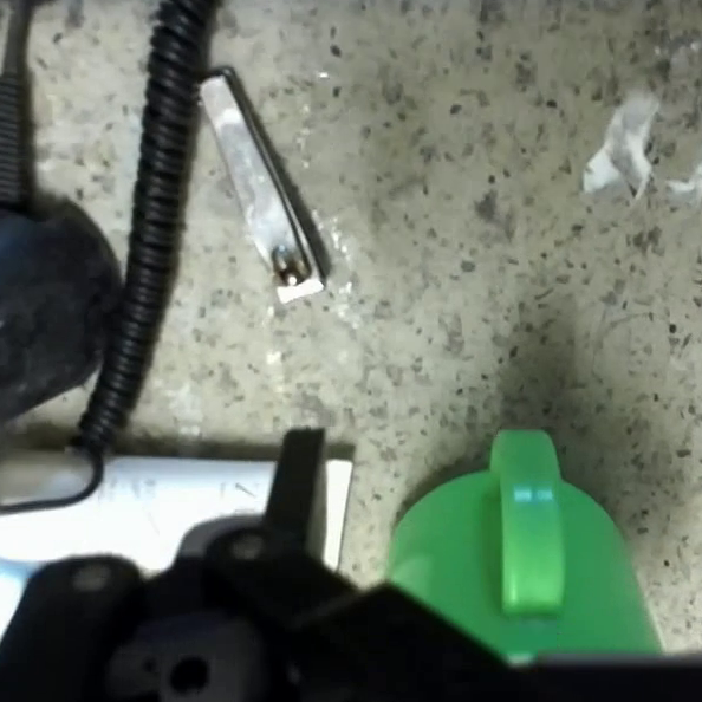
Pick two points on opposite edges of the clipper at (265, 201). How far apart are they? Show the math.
Physical size ~ 5.7 cm
Edges: (212, 76), (306, 296)
Size in the image = sqrt((306 - 212)**2 + (296 - 76)**2) = 239 px
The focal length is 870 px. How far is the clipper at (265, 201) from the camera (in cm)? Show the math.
Distance = focal length * physical size / size in the image = 870 * 5.7 / 239 = 20.7 cm
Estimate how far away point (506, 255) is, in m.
0.226
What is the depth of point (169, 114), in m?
0.203
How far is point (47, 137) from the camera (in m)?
0.218
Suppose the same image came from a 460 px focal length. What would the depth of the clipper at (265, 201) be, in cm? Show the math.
Distance = focal length * physical size / size in the image = 460 * 5.7 / 239 = 11.0 cm
